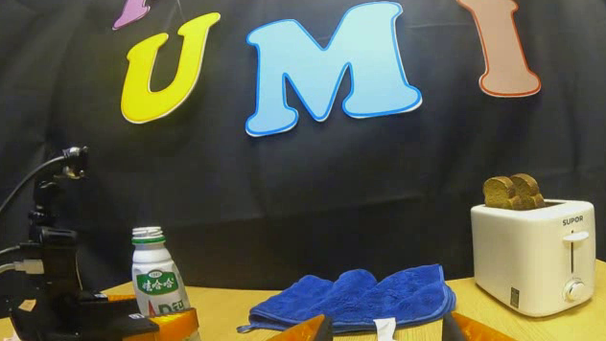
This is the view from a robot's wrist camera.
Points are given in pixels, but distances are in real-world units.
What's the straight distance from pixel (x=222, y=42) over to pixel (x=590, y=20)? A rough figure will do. 0.98 meters.
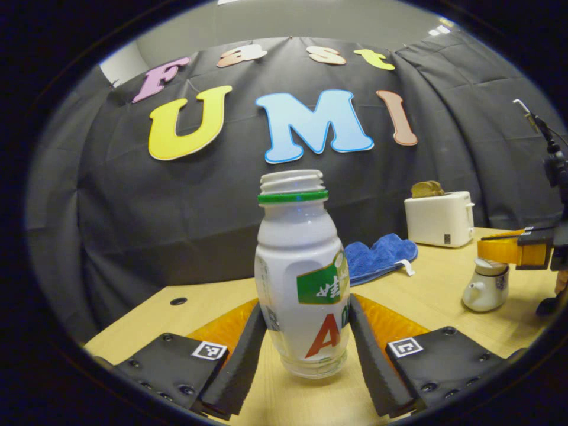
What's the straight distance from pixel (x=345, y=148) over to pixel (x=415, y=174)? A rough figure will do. 0.31 meters.
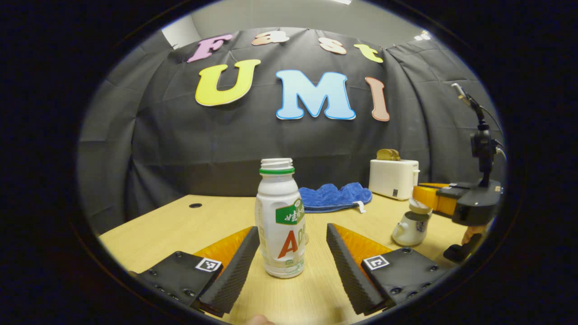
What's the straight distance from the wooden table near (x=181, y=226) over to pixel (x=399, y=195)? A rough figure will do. 0.77 meters.
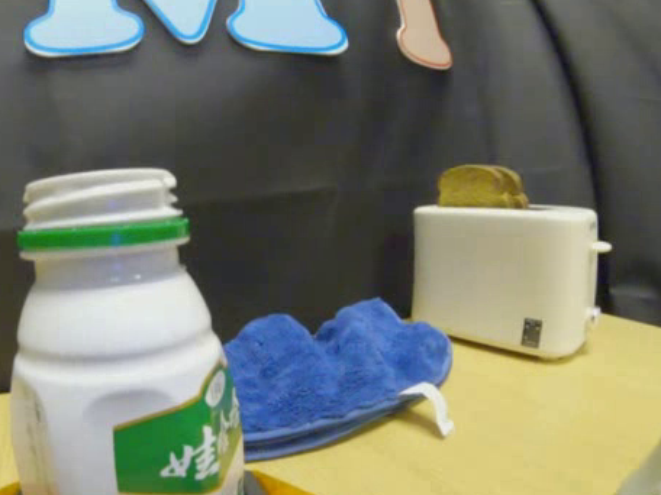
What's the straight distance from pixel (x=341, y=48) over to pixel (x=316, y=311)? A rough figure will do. 0.35 meters.
